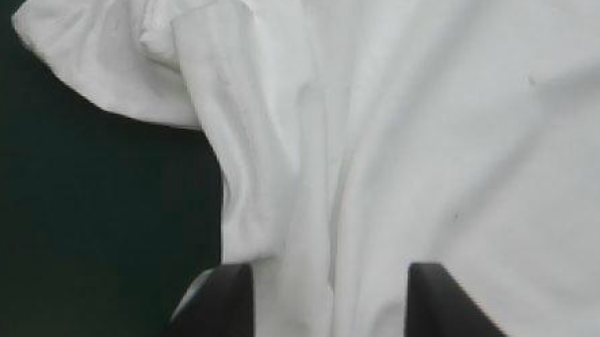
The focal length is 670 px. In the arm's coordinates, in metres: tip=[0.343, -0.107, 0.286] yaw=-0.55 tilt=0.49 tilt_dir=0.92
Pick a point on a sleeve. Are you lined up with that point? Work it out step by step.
Sleeve: at (119, 46)
Where the gripper would land: (312, 256)
Gap right in the image ≈ -0.088 m
Gap up in the image ≈ 0.101 m
Image right, in the arm's axes = (cos(yaw), sin(yaw)) = (cos(-0.55), sin(-0.55)) = (0.853, -0.523)
Image up, in the arm's axes = (-sin(yaw), cos(yaw)) = (0.523, 0.853)
Move = gap right × image right + gap up × image up = -0.088 × (0.853, -0.523) + 0.101 × (0.523, 0.853) = (-0.022, 0.132) m
Target = tip + move = (0.343, -0.107) + (-0.022, 0.132) = (0.321, 0.025) m
Length of the move = √((-0.022)² + 0.132²) = 0.134 m
Lined up (within 0.02 m)? 0.134 ≥ 0.02, so no
